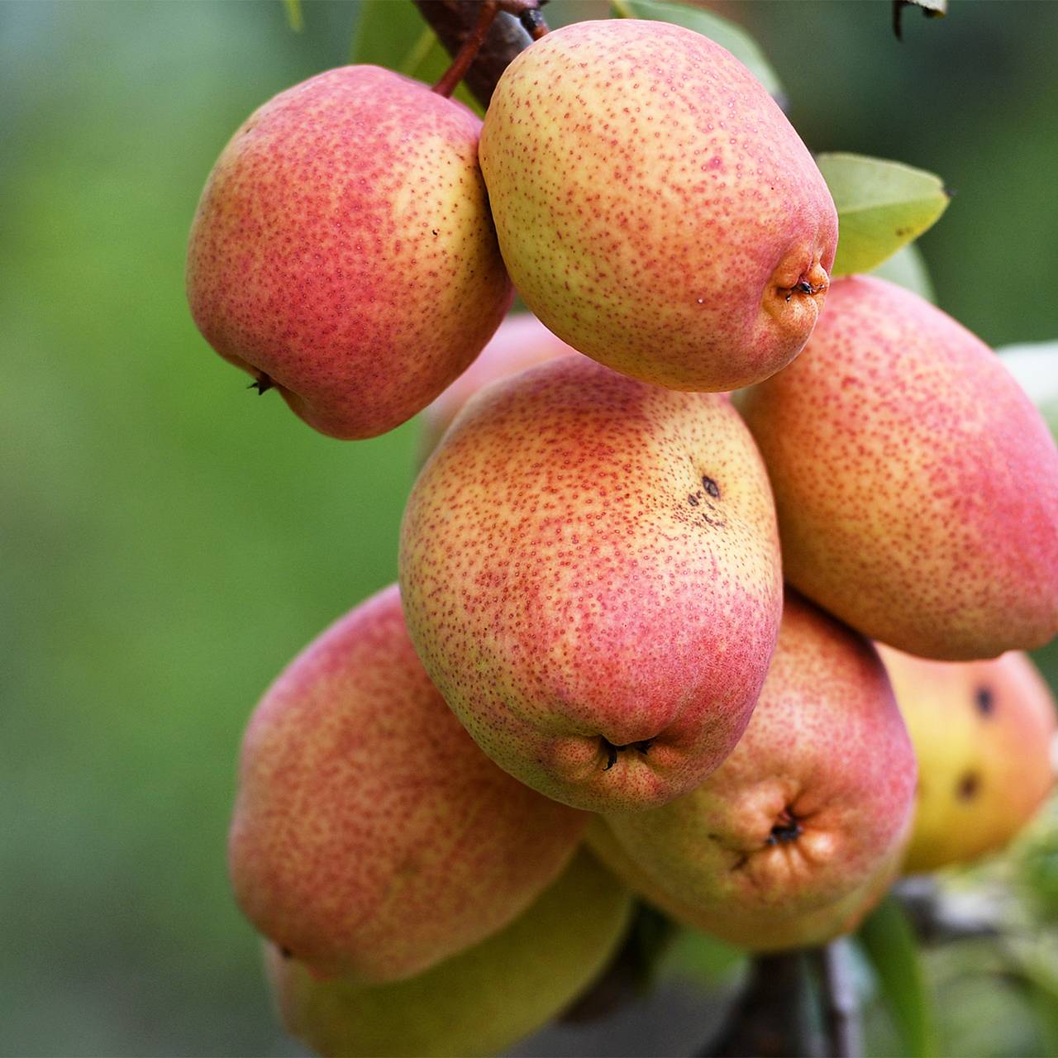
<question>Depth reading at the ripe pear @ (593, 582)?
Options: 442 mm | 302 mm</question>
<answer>302 mm</answer>
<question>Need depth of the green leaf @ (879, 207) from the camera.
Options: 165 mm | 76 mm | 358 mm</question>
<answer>358 mm</answer>
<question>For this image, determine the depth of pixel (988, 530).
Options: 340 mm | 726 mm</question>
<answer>340 mm</answer>
